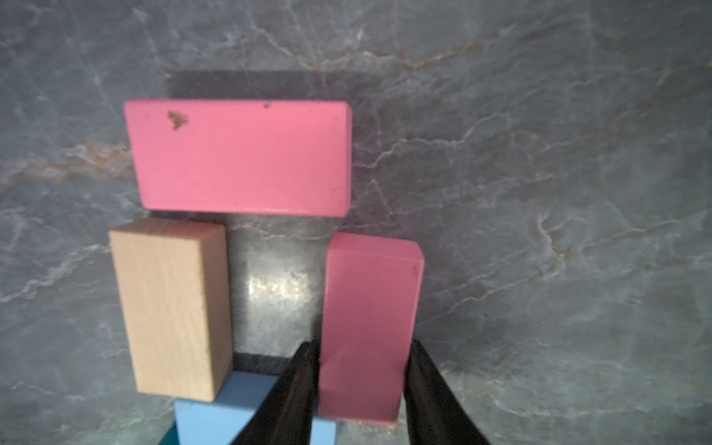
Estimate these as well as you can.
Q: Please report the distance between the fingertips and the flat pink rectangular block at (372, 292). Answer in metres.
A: roughly 0.036 m
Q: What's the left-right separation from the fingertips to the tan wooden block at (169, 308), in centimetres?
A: 6.2 cm left or so.
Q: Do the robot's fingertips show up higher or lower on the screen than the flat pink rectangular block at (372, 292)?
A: The robot's fingertips are lower in the picture.
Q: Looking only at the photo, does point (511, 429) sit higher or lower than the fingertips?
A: Point (511, 429) is lower in the photo.
